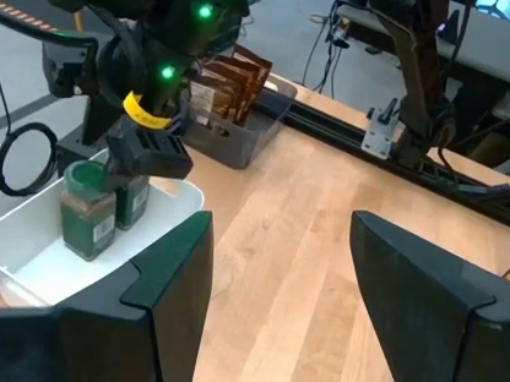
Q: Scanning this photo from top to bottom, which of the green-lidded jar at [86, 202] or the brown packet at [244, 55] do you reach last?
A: the green-lidded jar
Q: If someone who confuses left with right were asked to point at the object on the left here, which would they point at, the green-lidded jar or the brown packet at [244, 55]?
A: the brown packet
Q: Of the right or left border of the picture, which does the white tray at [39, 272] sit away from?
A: right
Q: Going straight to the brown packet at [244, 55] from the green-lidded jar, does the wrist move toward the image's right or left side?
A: right
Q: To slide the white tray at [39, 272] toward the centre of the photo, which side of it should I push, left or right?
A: left
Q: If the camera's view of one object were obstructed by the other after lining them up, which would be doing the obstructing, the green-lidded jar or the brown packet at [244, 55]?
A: the green-lidded jar
